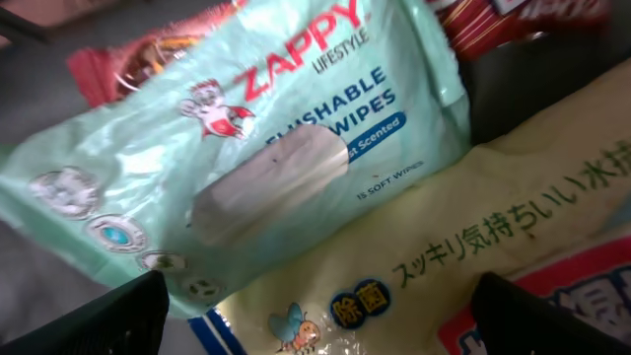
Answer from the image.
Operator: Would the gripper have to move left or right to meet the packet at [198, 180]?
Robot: Left
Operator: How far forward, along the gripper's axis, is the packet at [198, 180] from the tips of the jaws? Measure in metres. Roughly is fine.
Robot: 0.01 metres
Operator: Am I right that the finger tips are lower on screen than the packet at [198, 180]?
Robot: Yes
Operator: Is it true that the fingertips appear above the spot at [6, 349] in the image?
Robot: Yes
